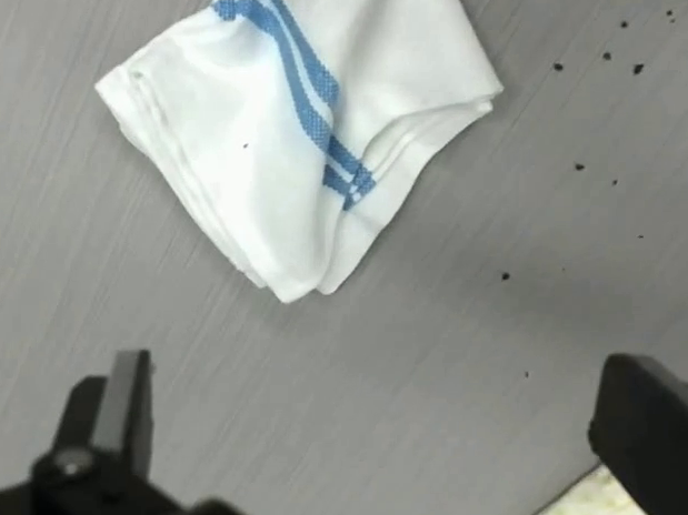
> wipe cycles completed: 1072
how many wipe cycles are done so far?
1072 wipe cycles are done.
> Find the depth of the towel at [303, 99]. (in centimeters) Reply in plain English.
Around 39.8 centimeters.
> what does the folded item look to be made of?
Woven fabric, maybe cotton
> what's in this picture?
A folded white cloth with blue stripes lies on a grey surface scattered with small dark specks, with dark gripper parts at the lower corners.
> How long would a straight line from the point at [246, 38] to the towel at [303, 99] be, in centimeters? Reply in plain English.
About 4.1 centimeters.
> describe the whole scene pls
The camera looks at a grey, faintly streaked surface with a folded white and blue cloth near the top. Small dark bits are scattered mostly on the right side. Blurry black gripper parts show at the bottom left and bottom right, with a pale yellowish patch in the bottom right corner.
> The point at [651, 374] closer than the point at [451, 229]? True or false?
true
